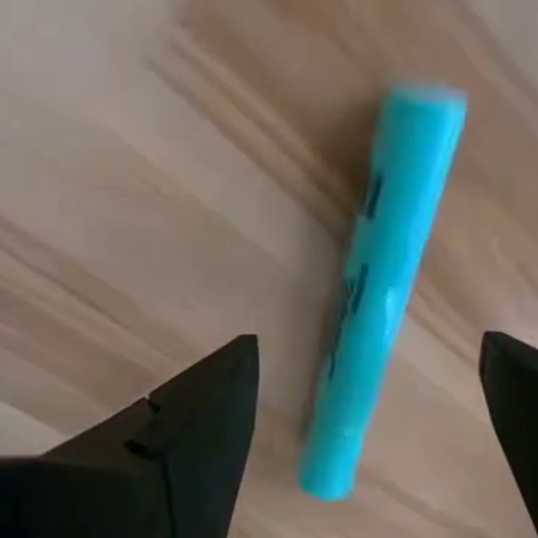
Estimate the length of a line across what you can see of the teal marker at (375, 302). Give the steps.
Actual size ≈ 12.8 cm
Edge pixels: (326, 499), (430, 85)
Size in pixels = √((430 - 326)² + (499 - 85)²) = 427 px
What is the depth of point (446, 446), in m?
0.168
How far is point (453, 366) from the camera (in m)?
0.155
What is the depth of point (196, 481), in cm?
7.0
